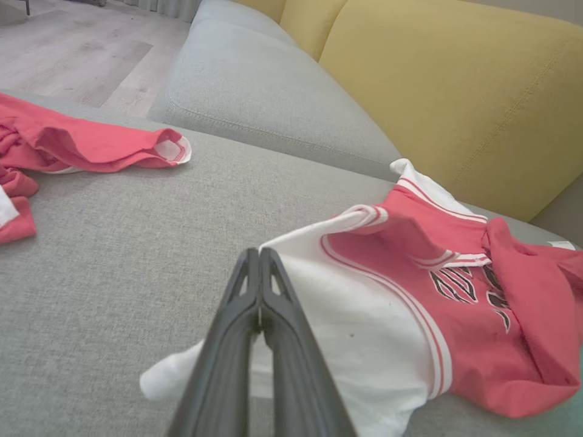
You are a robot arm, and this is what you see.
(1) When you look at this photo, can you tell me which of the two, the surface at [65, 69] or the surface at [532, 363], is positioned farther away from the camera that took it?
Solution: It's the surface at [65, 69].
(2) the depth at the surface at [187, 16]?
Solution: It's roughly 2.97 m from the lens.
(3) From where this photo was taken, how far away is the surface at [518, 322]?
Solution: Estimated at 0.24 m.
